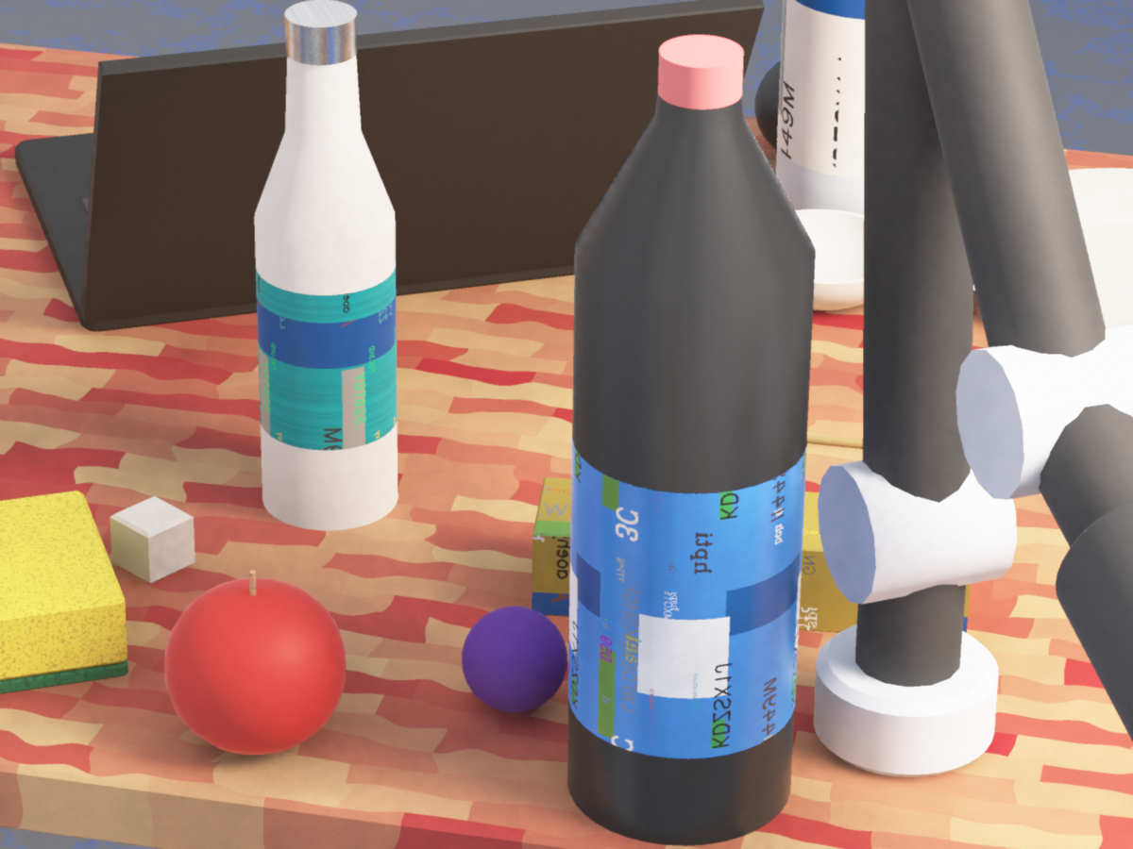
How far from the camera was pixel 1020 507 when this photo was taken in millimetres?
1728

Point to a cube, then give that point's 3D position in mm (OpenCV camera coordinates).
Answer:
(152, 540), at (-175, 49, 1650)

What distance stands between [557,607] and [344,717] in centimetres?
11.7

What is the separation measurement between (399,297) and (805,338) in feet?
1.687

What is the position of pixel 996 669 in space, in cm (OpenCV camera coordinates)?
(17.1, 9.7, 154.9)

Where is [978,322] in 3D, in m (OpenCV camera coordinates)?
(0.200, -0.050, 1.888)

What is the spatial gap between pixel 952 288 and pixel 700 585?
5.83 inches

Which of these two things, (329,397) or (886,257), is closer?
(886,257)

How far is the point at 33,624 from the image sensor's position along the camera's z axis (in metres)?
1.571

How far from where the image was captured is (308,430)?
1680 millimetres

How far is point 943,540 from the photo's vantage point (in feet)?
4.900

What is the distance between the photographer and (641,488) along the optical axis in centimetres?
142.3

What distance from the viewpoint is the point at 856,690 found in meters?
1.527

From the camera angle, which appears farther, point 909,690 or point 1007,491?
point 909,690

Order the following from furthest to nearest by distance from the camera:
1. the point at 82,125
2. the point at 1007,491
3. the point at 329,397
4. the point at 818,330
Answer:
the point at 82,125
the point at 818,330
the point at 329,397
the point at 1007,491

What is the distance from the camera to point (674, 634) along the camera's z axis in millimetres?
1448

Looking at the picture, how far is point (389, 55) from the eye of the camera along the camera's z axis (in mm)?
1745

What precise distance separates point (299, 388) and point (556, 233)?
261 mm
